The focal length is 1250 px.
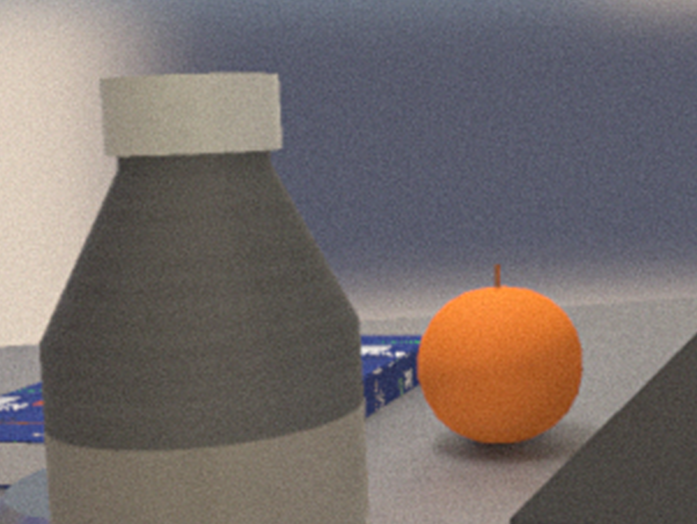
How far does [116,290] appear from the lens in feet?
0.68

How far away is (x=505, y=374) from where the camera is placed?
49.0 cm

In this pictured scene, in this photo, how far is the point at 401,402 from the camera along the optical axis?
611mm

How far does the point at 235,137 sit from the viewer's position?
212 millimetres

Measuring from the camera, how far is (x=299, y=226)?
222 mm

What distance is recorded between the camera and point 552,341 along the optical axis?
49.7 cm

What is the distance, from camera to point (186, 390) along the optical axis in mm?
202
